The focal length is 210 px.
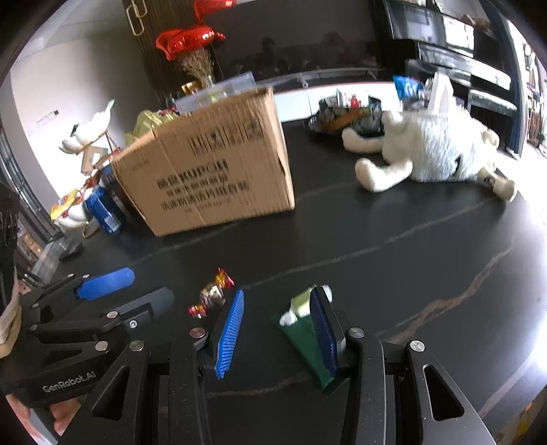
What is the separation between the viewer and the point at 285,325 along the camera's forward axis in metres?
0.174

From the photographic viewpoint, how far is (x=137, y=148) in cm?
20.1

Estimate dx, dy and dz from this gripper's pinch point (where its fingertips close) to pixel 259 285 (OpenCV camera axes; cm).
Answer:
(-2.0, 1.8, 9.2)

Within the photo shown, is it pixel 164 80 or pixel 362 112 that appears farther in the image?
pixel 164 80

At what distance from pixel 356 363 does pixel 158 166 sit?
273mm

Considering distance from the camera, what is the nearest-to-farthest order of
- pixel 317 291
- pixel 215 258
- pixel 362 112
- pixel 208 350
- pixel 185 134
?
1. pixel 208 350
2. pixel 317 291
3. pixel 185 134
4. pixel 215 258
5. pixel 362 112

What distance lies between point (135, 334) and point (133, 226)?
26.1 centimetres

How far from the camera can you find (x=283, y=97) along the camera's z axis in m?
1.123

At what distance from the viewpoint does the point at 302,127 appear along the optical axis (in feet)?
1.641

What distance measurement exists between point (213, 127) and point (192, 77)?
1.643 metres

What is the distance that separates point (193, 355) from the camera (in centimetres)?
6.4

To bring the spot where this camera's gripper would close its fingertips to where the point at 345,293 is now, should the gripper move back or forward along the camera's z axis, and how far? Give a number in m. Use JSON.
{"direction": "forward", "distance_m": 0.063}

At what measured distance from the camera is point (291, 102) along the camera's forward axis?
115.0cm

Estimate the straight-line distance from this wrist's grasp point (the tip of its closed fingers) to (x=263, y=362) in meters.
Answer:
0.087

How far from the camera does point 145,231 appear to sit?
1.146 feet

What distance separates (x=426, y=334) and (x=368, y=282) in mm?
81

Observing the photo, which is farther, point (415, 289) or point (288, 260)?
point (288, 260)

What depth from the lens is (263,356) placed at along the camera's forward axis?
0.554 ft

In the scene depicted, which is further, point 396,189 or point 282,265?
point 396,189

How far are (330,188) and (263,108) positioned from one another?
0.530 ft

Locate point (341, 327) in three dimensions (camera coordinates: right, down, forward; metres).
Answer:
(0.028, 0.040, 0.083)

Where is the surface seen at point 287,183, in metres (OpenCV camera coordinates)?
(0.013, -0.063, 0.253)

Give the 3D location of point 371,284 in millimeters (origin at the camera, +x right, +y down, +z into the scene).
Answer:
(94, 48, 191)

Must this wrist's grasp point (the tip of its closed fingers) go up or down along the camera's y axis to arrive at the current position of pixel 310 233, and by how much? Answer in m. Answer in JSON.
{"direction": "up", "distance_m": 0.039}

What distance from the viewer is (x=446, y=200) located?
23.2 cm

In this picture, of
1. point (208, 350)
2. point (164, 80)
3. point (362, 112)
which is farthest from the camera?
point (164, 80)

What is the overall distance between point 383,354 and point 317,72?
1.720 meters
